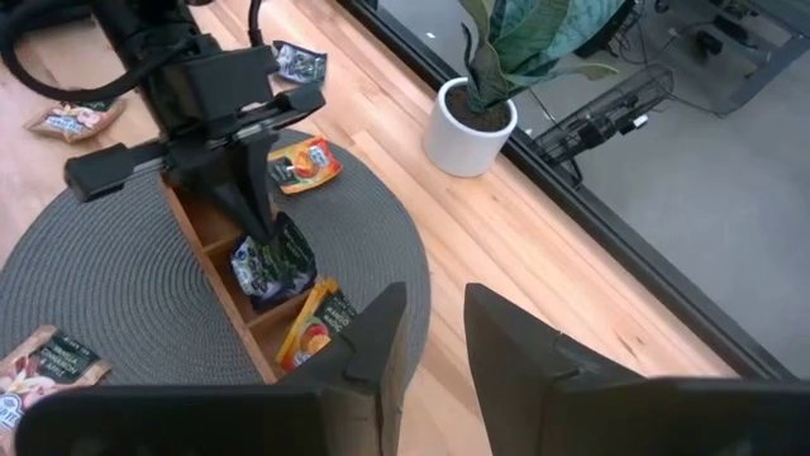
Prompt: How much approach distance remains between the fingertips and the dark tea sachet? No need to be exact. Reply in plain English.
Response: About 22 centimetres along the axis.

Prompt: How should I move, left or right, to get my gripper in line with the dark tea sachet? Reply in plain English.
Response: Left for the dark tea sachet.

